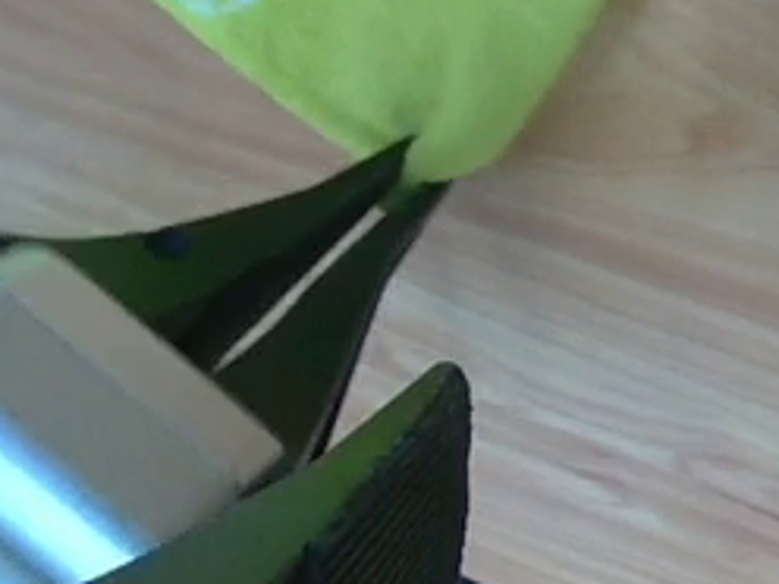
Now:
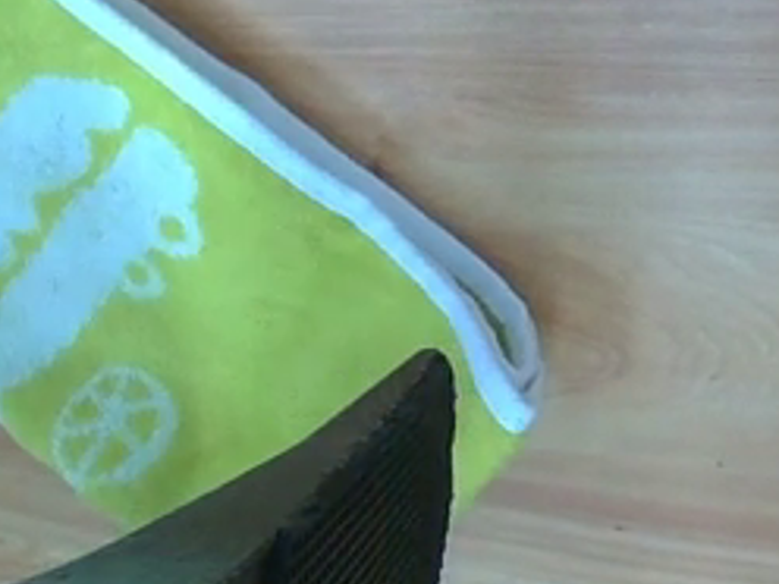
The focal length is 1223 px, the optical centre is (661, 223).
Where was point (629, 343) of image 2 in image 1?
out of view
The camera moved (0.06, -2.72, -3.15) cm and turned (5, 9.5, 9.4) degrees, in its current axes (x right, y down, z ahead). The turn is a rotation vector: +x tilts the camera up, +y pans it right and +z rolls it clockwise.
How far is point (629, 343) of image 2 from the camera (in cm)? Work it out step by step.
In image 1: out of view, so can't triangulate
Depth by eye ≈ 26.0 cm
